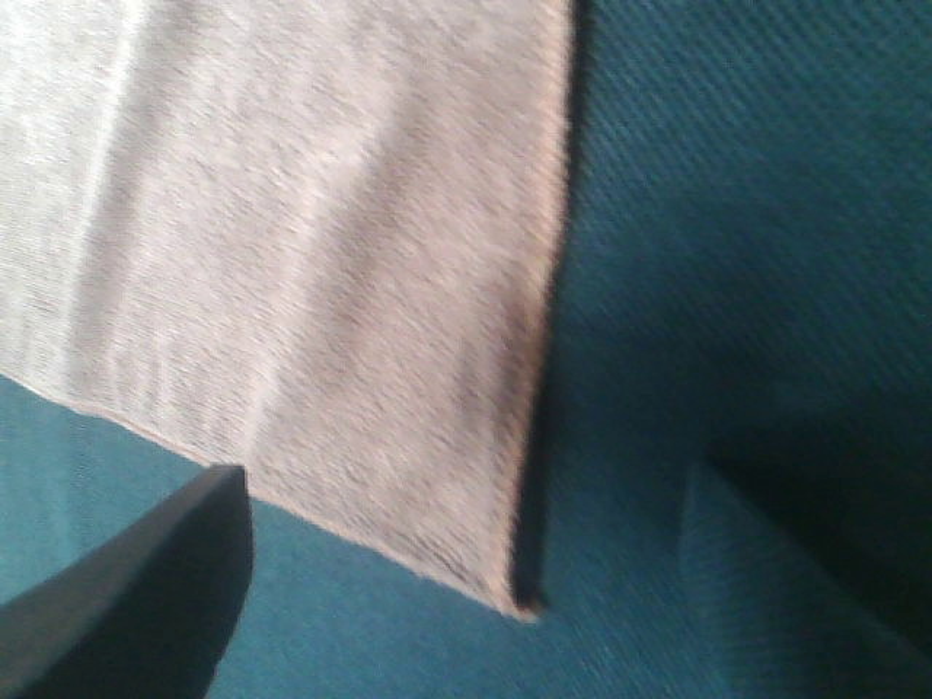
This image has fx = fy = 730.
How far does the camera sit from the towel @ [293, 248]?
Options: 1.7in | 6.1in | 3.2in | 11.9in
6.1in
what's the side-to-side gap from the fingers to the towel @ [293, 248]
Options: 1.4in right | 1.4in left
1.4in left
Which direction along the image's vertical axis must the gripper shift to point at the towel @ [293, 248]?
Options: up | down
up
